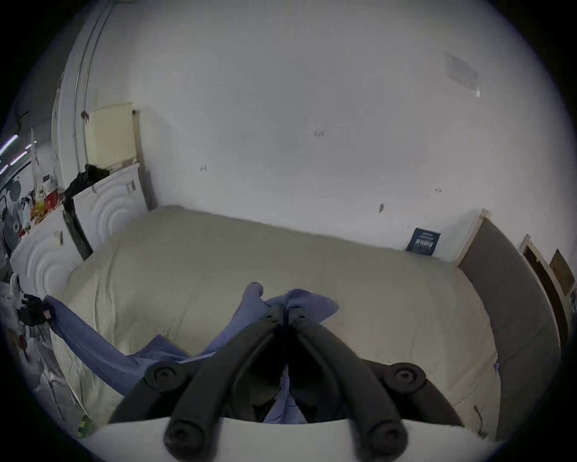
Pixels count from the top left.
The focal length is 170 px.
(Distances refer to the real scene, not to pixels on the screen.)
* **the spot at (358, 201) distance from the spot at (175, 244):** 89 centimeters
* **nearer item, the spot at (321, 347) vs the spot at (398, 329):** the spot at (321, 347)
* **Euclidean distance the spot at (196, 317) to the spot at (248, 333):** 48 centimeters
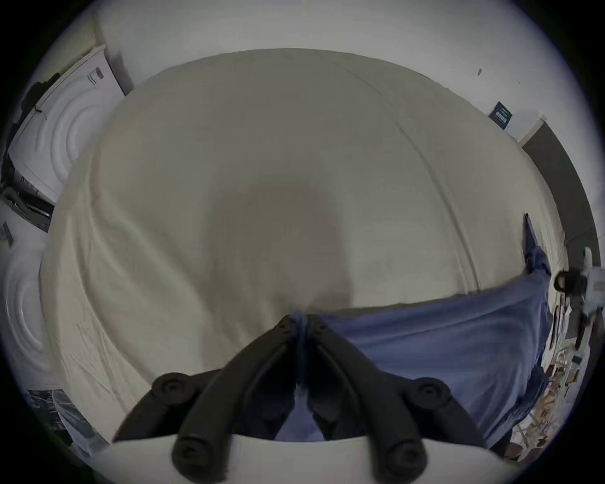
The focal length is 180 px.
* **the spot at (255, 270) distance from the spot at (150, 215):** 13 centimeters
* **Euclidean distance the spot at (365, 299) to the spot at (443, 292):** 8 centimeters
